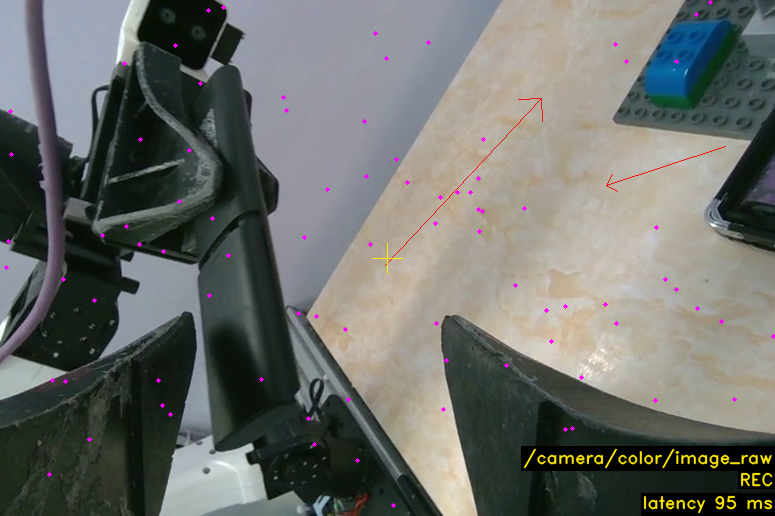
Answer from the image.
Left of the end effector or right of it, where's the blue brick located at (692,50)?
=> right
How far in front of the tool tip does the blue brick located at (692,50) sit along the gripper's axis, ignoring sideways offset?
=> roughly 28.1 cm
